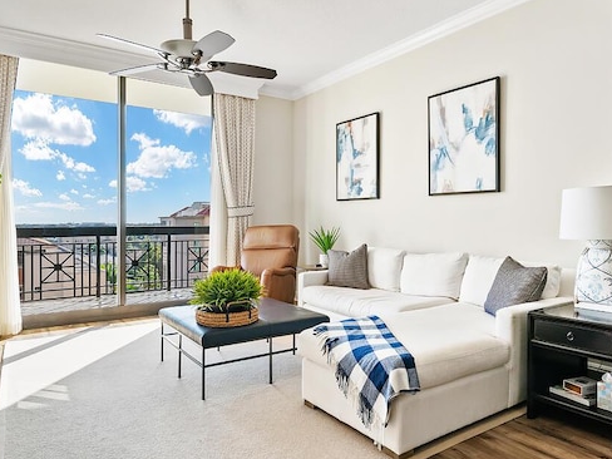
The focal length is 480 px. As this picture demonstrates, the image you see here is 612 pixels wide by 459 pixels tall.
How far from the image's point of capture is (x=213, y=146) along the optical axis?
19.6ft

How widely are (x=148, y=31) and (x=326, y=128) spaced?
238 centimetres

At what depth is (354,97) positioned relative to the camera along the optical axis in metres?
5.49

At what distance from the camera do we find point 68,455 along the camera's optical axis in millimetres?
2376

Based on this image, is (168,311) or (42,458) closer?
(42,458)

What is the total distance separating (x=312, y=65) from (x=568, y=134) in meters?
3.06

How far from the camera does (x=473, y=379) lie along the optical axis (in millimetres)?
2536

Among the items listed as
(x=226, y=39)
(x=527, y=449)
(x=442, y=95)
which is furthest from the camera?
(x=442, y=95)

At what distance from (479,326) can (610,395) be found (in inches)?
29.2

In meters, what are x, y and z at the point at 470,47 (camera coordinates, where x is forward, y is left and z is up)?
(4.06, -1.43, 1.59)

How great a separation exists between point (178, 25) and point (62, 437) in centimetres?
344

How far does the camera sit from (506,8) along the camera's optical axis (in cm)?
372

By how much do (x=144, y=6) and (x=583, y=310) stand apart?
12.8 feet

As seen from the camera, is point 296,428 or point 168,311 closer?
point 296,428

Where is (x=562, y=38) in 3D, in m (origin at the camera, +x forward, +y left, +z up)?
(3.37, -1.87, 1.39)

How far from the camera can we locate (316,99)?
20.3ft

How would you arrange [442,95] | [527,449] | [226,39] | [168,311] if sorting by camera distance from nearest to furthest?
[527,449] < [226,39] < [168,311] < [442,95]

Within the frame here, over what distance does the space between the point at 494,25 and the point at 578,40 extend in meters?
0.77

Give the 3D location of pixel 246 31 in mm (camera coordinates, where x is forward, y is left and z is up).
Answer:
(4503, 561, 1871)

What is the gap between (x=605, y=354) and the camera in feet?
7.77

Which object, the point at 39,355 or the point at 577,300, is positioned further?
the point at 39,355

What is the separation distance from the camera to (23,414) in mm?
2886

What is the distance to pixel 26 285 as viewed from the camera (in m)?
6.17
